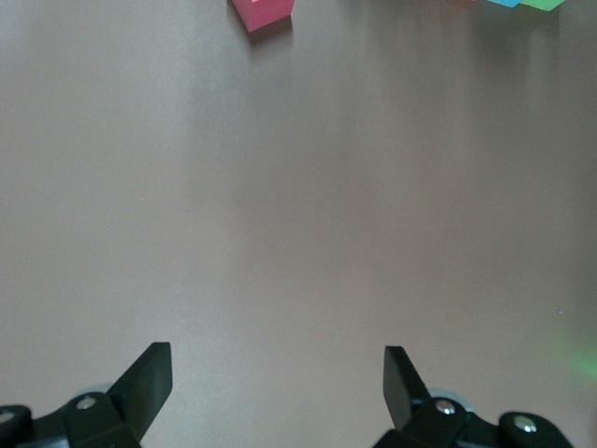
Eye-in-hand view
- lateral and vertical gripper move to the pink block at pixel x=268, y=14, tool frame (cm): left 2.9, then up 28.8
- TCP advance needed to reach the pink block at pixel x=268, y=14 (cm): 28.2
